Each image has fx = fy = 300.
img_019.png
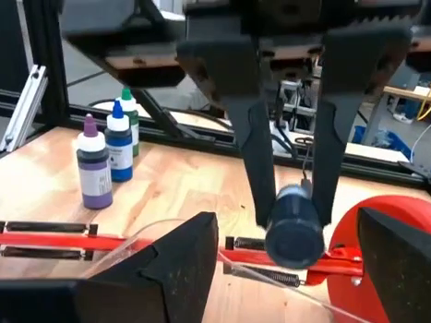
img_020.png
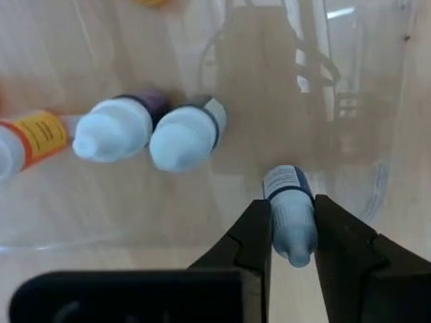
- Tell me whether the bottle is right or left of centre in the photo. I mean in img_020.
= right
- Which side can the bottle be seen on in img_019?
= left
